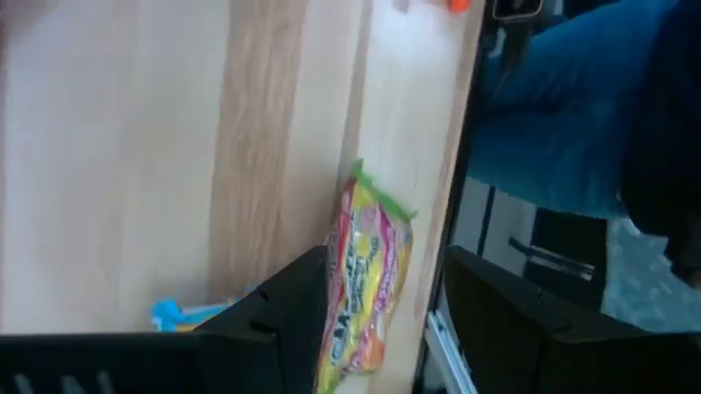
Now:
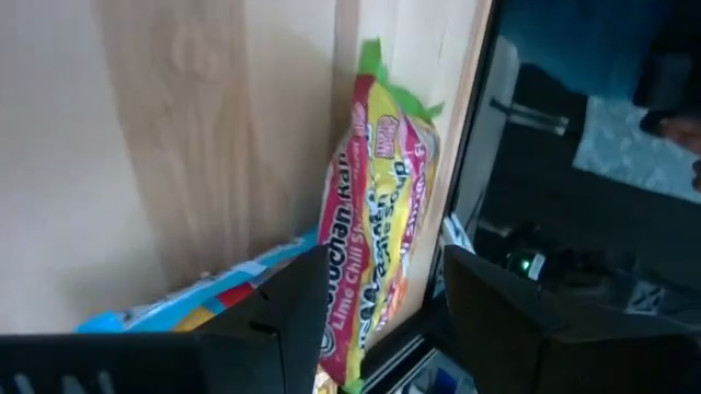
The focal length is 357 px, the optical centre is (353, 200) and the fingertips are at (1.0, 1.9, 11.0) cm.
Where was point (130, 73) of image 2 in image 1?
[223, 163]
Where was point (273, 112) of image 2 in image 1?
[296, 196]
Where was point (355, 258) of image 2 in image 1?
[336, 294]
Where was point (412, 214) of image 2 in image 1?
[383, 281]
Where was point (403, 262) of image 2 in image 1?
[377, 320]
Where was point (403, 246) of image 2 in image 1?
[377, 305]
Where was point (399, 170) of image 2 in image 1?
[373, 242]
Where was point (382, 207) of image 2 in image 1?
[359, 265]
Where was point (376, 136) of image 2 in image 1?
[359, 217]
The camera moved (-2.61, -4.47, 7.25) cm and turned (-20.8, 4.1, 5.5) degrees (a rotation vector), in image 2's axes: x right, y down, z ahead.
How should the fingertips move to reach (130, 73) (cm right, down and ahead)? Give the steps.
Match in image 1: (223, 163)
Lens distortion: small
With the camera's turn undone = (223, 163) rotated by (20.8, -4.1, -5.5) degrees = (167, 34)
Parallax in y = 34 − 73 = -39 px
Pixels from centre = 34 − 200 = -166 px
Depth = (focal length × move down − pixels from centre × move ahead) / parallax = (357 × (-4.47) − (-166) × 7.25) / (-39) = (-1595.79 − (-1203.5)) / (-39) = -392.29 / (-39) = 10.1 cm
Right of the camera = (x − centre x) × depth / focal length = (130 − 353) × 10.1 / 357 = -6.3 cm
Down from the camera = (y − centre y) × depth / focal length = (73 − 200) × 10.1 / 357 = -3.6 cm
From the fingertips = (right, down, depth) − fingertips = (-6.3, -3.6, 10.1) − (1.0, 1.9, 11.0) = (-7.3, -5.5, -0.9) cm
Between the fingers? no
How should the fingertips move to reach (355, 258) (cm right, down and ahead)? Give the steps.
Match in image 1: (336, 294)
Lens distortion: small
With the camera's turn undone = (336, 294) rotated by (20.8, -4.1, -5.5) degrees = (314, 165)
Parallax in y = 165 − 258 = -93 px
Pixels from centre = 165 − 200 = -35 px
Depth = (focal length × move down − pixels from centre × move ahead) / parallax = (357 × (-4.47) − (-35) × 7.25) / (-93) = (-1595.79 − (-253.75)) / (-93) = -1342.04 / (-93) = 14.4 cm
Right of the camera = (x − centre x) × depth / focal length = (355 − 353) × 14.4 / 357 = 0.1 cm
Down from the camera = (y − centre y) × depth / focal length = (258 − 200) × 14.4 / 357 = 2.3 cm
From the fingertips = (right, down, depth) − fingertips = (0.1, 2.3, 14.4) − (1.0, 1.9, 11.0) = (-0.9, 0.4, 3.4) cm
Between the fingers? no
